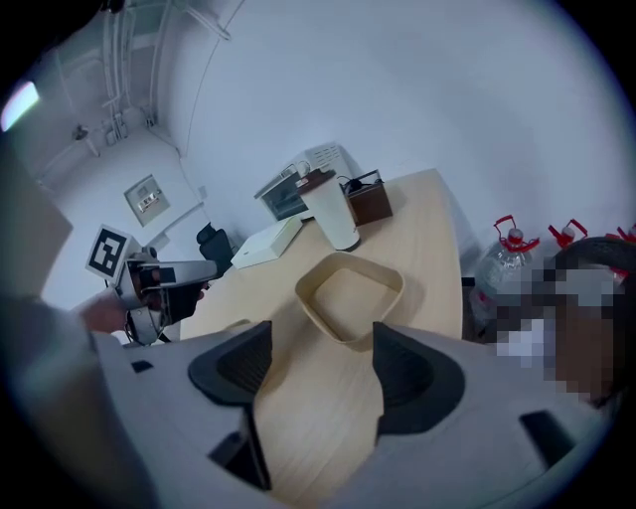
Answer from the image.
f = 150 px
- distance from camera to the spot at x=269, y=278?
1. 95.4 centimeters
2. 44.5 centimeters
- 2.
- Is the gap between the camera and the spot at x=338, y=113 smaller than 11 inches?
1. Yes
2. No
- 2.
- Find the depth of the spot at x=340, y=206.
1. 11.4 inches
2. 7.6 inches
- 1.
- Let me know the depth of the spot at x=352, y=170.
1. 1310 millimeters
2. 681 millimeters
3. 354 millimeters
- 2.
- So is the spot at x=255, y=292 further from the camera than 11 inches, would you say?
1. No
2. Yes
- 2.
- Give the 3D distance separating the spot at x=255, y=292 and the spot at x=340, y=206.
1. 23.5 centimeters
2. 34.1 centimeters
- 2.
